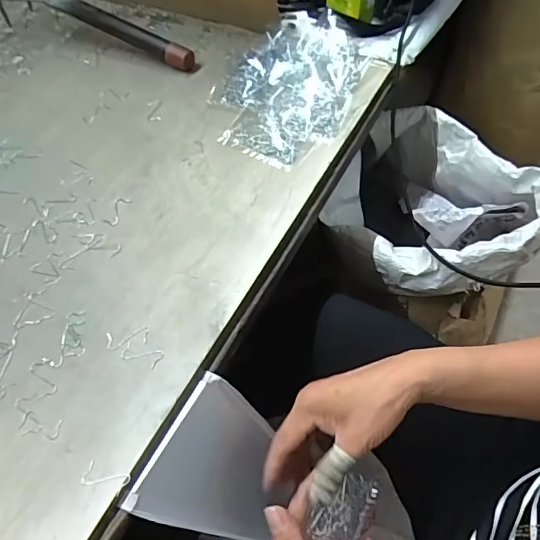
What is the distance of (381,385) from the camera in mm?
344

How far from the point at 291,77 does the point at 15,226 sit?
0.349 meters

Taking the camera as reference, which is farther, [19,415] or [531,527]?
[19,415]

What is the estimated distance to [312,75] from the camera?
58.6 cm

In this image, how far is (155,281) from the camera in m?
0.463

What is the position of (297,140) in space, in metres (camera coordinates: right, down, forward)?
(0.033, -0.144, 0.540)

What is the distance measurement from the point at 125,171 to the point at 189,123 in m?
0.096

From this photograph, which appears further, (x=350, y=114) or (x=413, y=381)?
(x=350, y=114)

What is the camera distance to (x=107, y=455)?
0.376 metres

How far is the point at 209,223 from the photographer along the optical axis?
0.499 m

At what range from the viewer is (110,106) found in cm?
62.6

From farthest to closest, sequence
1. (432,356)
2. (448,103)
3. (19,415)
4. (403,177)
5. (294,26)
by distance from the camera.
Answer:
1. (448,103)
2. (403,177)
3. (294,26)
4. (19,415)
5. (432,356)

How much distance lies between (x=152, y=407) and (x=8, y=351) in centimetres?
14.8

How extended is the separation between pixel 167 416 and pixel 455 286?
1.280ft

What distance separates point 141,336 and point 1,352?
122mm

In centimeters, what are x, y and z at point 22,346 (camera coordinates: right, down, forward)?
(-21.3, 6.8, 44.5)

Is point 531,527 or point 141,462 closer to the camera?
point 531,527

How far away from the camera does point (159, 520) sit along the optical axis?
0.369 metres

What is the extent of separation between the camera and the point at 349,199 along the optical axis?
2.362ft

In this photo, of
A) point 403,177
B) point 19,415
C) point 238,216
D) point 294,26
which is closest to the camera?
point 19,415

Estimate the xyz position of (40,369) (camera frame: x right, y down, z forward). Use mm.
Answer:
(-192, 86, 429)

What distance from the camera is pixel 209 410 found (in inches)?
16.07

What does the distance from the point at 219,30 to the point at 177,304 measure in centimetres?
44.1
